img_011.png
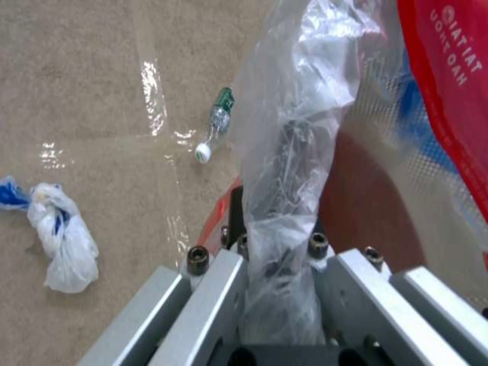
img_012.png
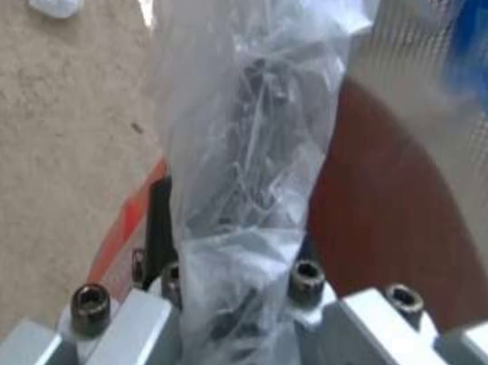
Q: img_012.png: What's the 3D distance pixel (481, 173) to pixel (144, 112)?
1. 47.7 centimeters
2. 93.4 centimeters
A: 1. 47.7 centimeters
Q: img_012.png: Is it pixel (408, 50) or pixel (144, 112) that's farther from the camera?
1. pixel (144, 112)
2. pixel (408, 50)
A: 1. pixel (144, 112)
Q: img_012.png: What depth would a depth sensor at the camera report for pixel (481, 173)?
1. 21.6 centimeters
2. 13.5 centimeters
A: 1. 21.6 centimeters
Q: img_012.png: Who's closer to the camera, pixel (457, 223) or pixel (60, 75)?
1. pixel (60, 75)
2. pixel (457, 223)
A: 2. pixel (457, 223)
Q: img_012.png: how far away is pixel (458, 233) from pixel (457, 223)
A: 0.3 centimeters
